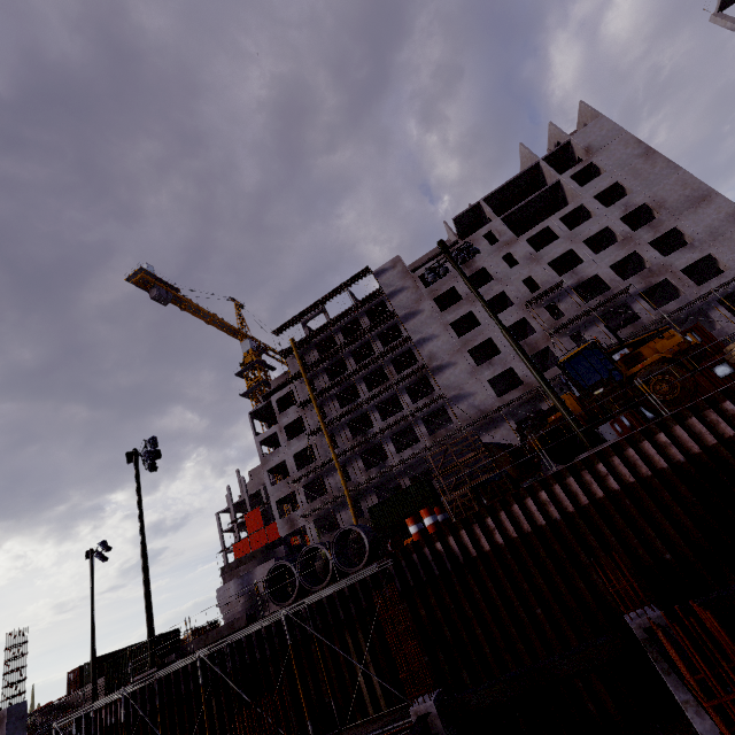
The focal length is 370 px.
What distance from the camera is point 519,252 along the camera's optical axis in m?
41.3

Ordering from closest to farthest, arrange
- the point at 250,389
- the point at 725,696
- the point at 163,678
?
1. the point at 725,696
2. the point at 163,678
3. the point at 250,389

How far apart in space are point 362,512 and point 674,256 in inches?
1650

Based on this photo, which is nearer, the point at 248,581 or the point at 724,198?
the point at 248,581

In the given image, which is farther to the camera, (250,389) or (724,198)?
(250,389)

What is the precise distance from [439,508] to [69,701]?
189 ft

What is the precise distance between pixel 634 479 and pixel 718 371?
65.0 feet

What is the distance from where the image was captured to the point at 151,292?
54.0 meters

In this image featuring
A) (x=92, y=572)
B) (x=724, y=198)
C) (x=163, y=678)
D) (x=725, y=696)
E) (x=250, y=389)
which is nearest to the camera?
(x=725, y=696)

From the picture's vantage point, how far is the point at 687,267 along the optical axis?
34281 millimetres

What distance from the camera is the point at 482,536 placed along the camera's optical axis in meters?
12.6

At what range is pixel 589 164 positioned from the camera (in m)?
41.6

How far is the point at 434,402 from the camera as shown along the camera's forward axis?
129 ft

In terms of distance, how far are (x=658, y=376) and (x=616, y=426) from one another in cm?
1849

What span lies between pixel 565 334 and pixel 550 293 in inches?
193

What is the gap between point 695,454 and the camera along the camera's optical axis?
11.0 m

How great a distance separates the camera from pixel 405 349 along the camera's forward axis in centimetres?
4309

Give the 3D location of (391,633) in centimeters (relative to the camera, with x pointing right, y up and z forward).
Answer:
(58, -654, 905)

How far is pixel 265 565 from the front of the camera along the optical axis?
19078 millimetres

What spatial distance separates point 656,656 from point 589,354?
1329 cm

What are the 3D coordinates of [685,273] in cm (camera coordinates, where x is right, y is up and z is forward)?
(3184, 938, 3684)

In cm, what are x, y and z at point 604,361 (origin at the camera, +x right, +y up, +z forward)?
(2210, 59, 3425)

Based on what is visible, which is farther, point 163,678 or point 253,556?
point 253,556
